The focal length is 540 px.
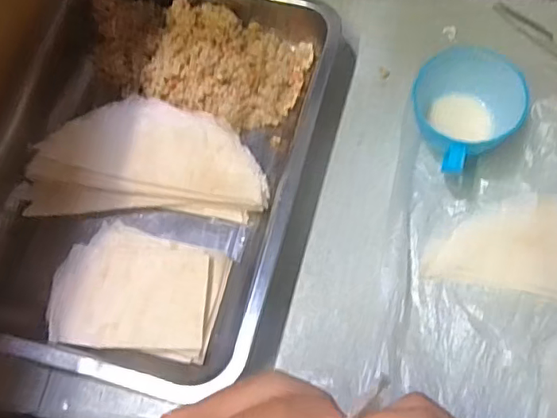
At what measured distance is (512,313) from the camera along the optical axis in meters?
0.411

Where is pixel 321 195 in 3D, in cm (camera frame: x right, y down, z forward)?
(3.7, -1.2, 46.1)

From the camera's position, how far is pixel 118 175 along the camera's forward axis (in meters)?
0.454

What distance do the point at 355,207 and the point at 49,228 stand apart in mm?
260

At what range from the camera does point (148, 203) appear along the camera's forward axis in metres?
0.452

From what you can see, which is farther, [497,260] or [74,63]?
[74,63]

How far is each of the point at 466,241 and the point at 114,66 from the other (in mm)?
347

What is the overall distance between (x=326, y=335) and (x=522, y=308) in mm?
152

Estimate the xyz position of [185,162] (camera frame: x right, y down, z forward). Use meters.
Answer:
(-0.076, -0.038, 0.452)

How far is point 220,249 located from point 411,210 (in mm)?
162

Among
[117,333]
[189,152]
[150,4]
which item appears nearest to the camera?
[117,333]

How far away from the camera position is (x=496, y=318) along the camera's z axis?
0.411m

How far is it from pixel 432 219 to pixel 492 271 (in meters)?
0.062

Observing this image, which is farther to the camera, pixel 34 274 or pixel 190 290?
pixel 34 274

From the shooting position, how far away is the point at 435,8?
51.6cm

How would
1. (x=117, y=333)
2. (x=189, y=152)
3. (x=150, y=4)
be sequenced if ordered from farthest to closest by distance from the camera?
(x=150, y=4)
(x=189, y=152)
(x=117, y=333)

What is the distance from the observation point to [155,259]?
0.423 m

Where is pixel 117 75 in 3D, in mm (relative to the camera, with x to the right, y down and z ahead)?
(-147, -121, 502)

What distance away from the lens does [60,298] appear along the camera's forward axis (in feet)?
1.363

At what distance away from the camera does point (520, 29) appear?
498 mm

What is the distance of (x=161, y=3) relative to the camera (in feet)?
1.666

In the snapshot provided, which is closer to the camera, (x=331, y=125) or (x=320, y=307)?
(x=320, y=307)

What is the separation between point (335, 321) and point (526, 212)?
0.177 meters
